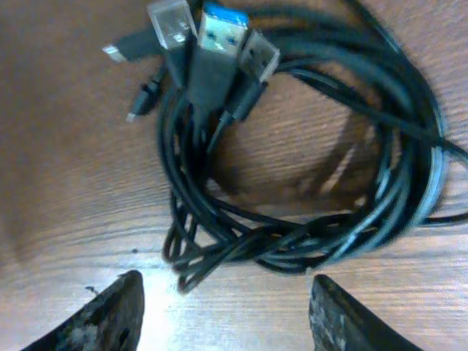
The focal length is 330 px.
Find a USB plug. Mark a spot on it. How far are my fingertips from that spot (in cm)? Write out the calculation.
Where the fingertips would meet: at (228, 288), depth ≈ 9.5 cm
USB plug: at (168, 11), depth ≈ 10.7 cm
Forward = object depth - fingertip depth = 10.7 - 9.5 = 1.2 cm
Right of the fingertips ≈ -2.0 cm
Down from the fingertips ≈ -8.7 cm
Total distance = √(forward² + right² + down²) = √(1.2² + (-2.0)² + (-8.7)²) = 9.0 cm
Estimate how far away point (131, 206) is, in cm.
18.3
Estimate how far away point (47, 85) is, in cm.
18.9
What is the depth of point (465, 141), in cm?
11.4
